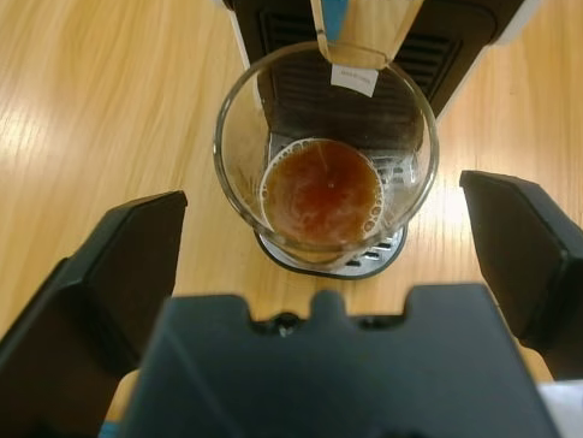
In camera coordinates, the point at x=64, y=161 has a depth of 9.4 in.
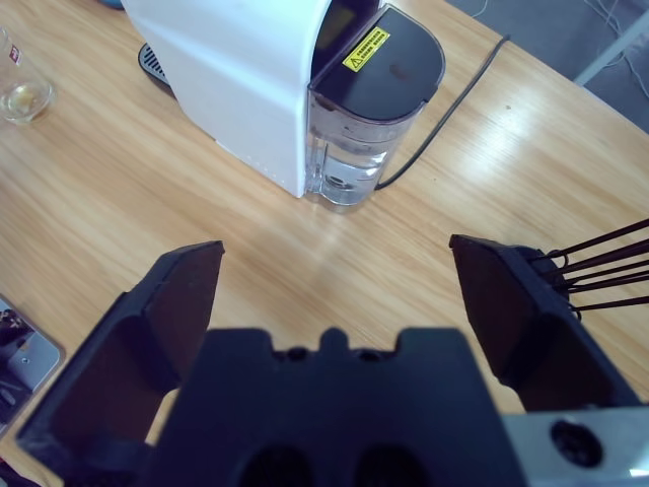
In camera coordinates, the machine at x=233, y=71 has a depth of 9.0 in.
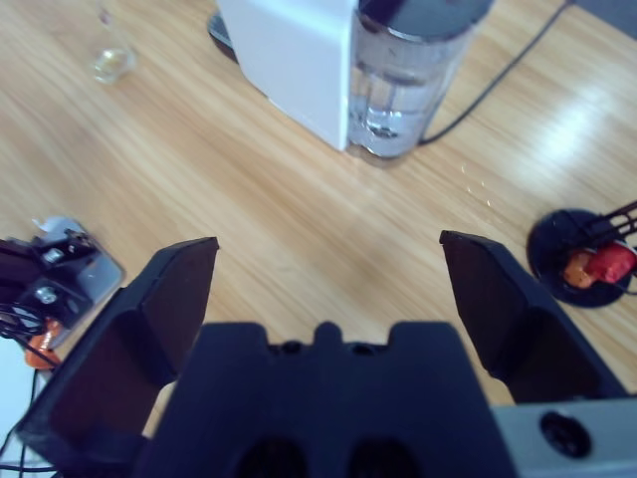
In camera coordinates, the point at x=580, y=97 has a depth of 14.7 in.
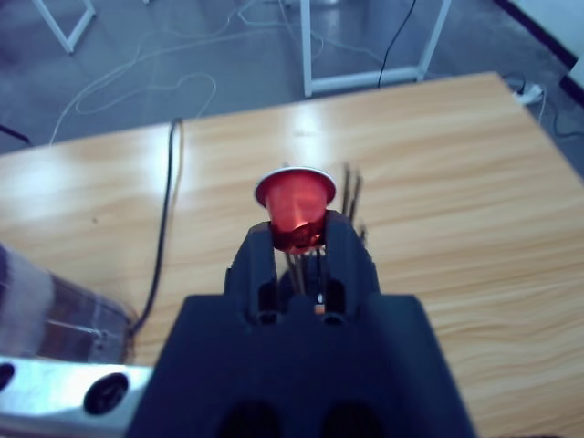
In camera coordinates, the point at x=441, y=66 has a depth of 67.5 in.
